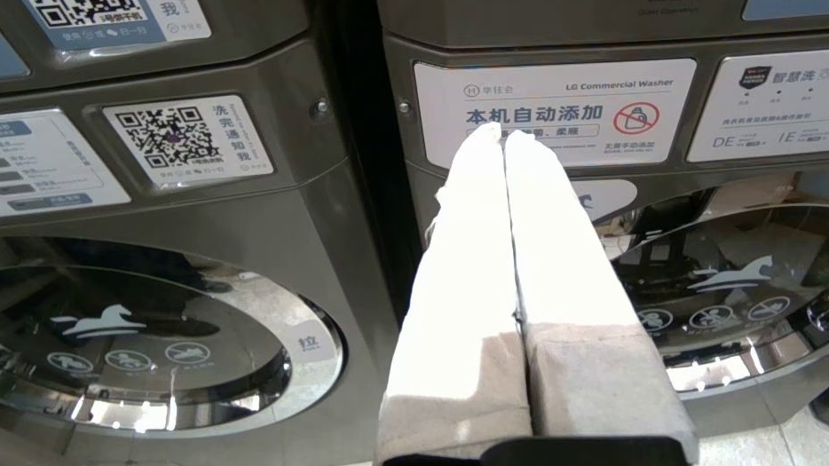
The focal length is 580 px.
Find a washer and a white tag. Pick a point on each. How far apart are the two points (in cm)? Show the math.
Washer: at (135, 308), depth ≈ 64.0 cm
White tag: at (601, 108), depth ≈ 41.5 cm
Gap across the image ≈ 49.4 cm
Depth gap = 64.0 − 41.5 = 22.5 cm
Straight-line distance = √(gap across the image² + depth gap²) = √(49.4² + 22.5²) = 54.3 cm
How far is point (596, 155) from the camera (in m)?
0.455
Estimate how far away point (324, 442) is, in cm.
100.2
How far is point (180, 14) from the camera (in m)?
0.349
